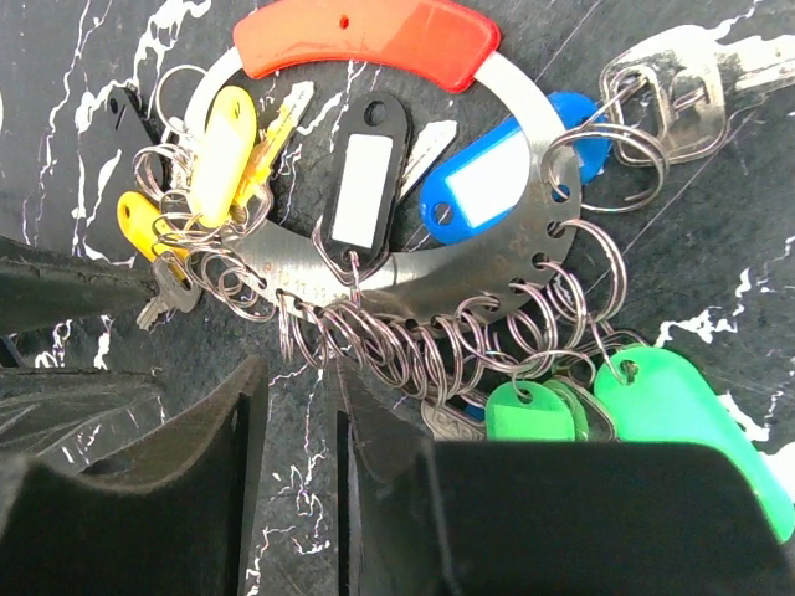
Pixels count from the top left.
Prompt: If the blue tag located at (473, 186) were knocked directly away from the yellow tag located at (227, 142), would it slide toward the left or right edge of the picture?
A. right
B. left
Response: A

Prompt: With the origin at the key located at (265, 154) and x increasing to the right in the image, is the blue tag located at (473, 186)'s x coordinate positive or negative?
A. positive
B. negative
Response: A

Prompt: In a list sorted by increasing x-coordinate, would an object exactly at the image centre come before or after the yellow tag located at (227, 142)?
A. after
B. before
Response: A

